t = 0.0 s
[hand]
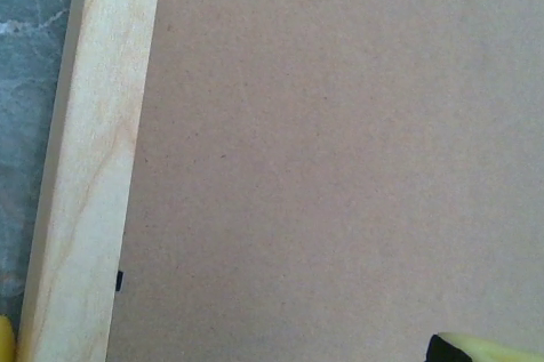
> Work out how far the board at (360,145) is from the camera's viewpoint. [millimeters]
Approx. 145 millimetres
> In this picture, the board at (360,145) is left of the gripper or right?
Right
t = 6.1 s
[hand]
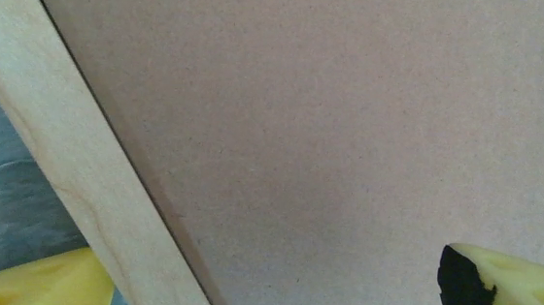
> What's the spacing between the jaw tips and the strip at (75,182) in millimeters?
Approx. 51 millimetres
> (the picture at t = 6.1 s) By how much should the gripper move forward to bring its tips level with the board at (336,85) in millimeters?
Approx. 45 millimetres
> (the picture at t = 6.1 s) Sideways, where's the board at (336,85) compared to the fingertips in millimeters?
18 millimetres right
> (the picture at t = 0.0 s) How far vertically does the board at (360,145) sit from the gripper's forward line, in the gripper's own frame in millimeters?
22 millimetres up
